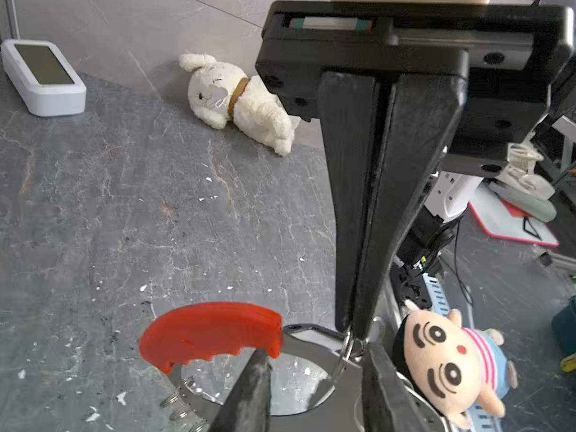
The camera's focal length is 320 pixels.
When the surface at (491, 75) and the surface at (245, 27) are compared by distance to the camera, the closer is the surface at (491, 75).
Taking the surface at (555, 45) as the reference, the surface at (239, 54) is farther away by 586 mm.
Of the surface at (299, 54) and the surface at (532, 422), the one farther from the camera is the surface at (532, 422).
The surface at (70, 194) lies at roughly 472 mm from the camera.
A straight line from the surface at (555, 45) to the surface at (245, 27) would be 651 mm long.
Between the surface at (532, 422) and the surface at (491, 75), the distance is 599 mm.
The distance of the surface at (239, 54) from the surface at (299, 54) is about 638 mm.
